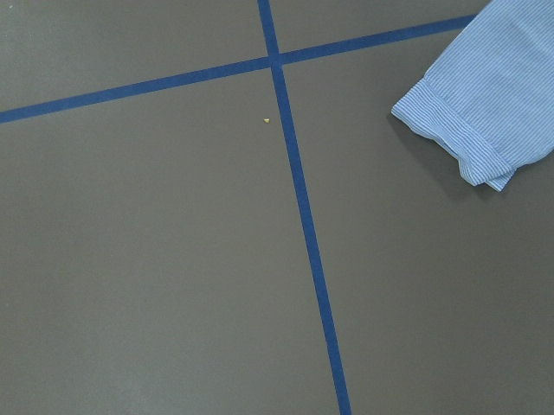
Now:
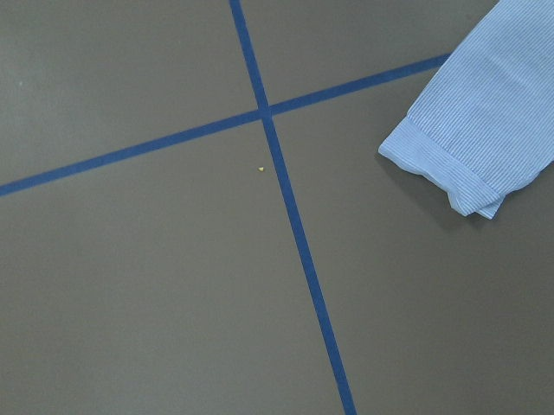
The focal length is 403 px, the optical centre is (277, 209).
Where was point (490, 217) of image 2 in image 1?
[499, 189]
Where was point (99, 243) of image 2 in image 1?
[88, 185]
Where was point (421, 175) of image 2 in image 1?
[434, 140]
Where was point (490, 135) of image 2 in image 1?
[508, 104]
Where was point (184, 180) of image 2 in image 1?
[184, 125]
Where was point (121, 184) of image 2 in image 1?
[116, 125]
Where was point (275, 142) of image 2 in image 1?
[284, 93]
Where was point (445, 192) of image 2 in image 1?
[456, 159]
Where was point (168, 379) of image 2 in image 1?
[153, 332]
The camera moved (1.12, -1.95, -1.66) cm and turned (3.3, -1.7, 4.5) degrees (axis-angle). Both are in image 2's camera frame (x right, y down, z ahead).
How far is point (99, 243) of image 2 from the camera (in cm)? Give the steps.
In image 1: (88, 185)
Lens distortion: small
Corrected for the turn = (88, 185) rotated by (-3.3, 1.7, -4.5) degrees = (102, 223)
Parallax in y = 223 - 243 = -20 px
Pixels from centre = 223 - 209 = 14 px
Depth = (focal length * move down - pixels from centre * move ahead) / parallax = (403 * (-1.95) - 14 * (-1.66)) / (-20) = (-785.85 - (-23.24)) / (-20) = -762.61 / (-20) = 38.1 cm
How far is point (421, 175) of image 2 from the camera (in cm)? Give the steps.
In image 1: (434, 140)
Lens distortion: small
Corrected for the turn = (434, 140) rotated by (-3.3, 1.7, -4.5) degrees = (441, 150)
Parallax in y = 150 - 175 = -25 px
Pixels from centre = 150 - 209 = -59 px
Depth = (focal length * move down - pixels from centre * move ahead) / parallax = (403 * (-1.95) - (-59) * (-1.66)) / (-25) = (-785.85 - 97.94) / (-25) = -883.79 / (-25) = 35.4 cm
